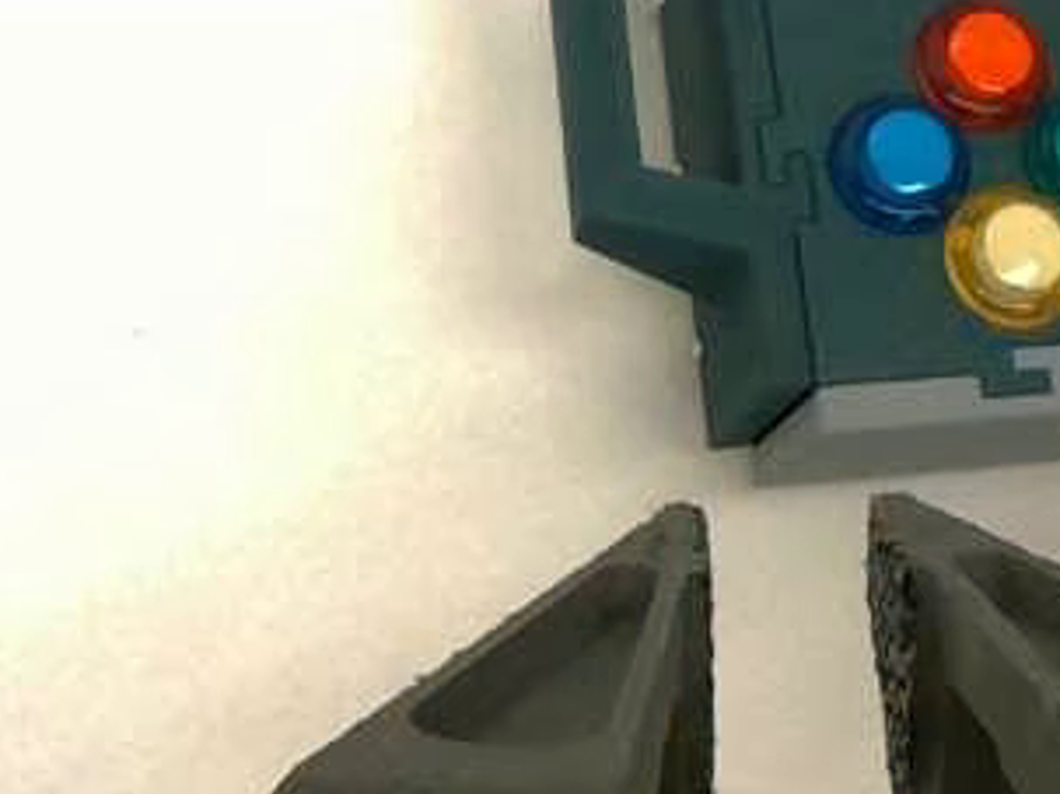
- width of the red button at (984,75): 3 cm
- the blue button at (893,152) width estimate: 3 cm
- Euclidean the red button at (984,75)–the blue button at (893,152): 3 cm
